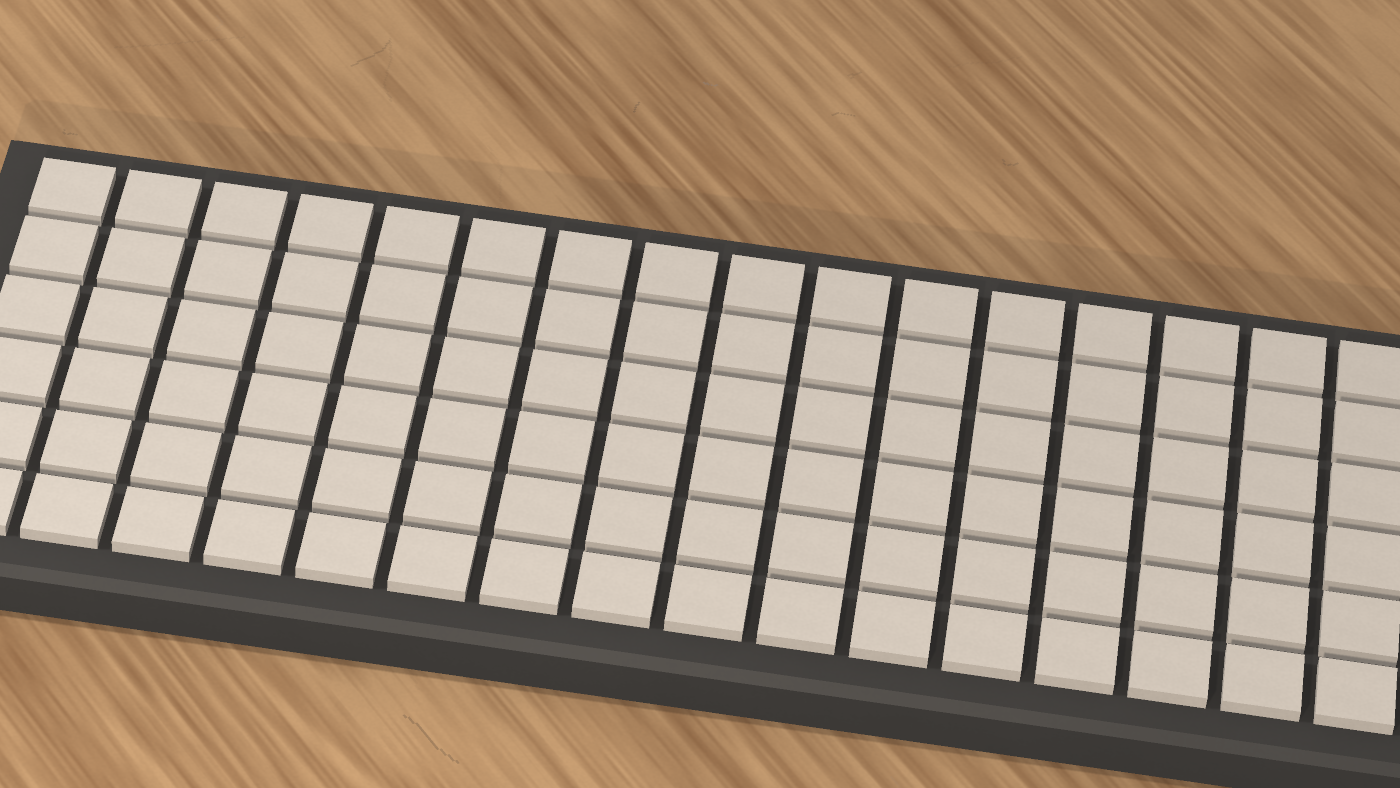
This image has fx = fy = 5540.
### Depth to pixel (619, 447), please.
116.0 centimeters.

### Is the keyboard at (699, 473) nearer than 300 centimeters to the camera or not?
Yes.

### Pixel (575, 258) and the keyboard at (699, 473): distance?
6.9 centimeters.

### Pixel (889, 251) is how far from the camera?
123.5 centimeters.

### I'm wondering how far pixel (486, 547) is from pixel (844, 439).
8.2 centimeters.

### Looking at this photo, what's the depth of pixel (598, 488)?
115.1 centimeters.

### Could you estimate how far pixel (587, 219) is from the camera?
123.5 centimeters.

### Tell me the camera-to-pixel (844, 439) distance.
116.7 centimeters.

